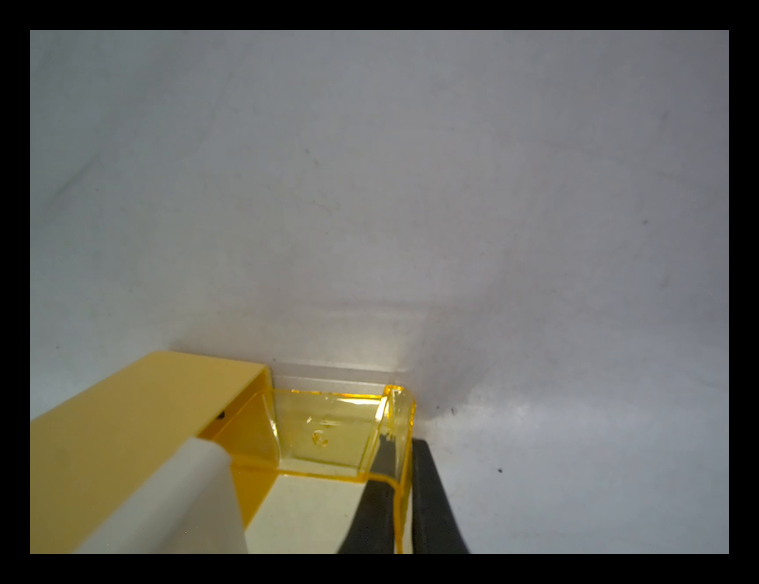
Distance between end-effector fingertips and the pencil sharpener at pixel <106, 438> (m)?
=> 0.082 metres
